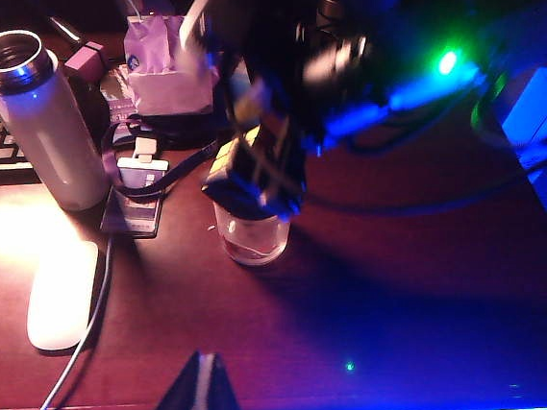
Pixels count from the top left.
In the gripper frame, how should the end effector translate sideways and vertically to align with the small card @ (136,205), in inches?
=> 4.9 inches left, 7.3 inches down
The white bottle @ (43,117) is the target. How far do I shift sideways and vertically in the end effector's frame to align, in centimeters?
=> 17.6 centimeters left, 5.8 centimeters down
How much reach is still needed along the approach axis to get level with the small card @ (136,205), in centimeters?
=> 36.5 centimeters
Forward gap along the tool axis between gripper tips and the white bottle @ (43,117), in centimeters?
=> 30.6 centimeters
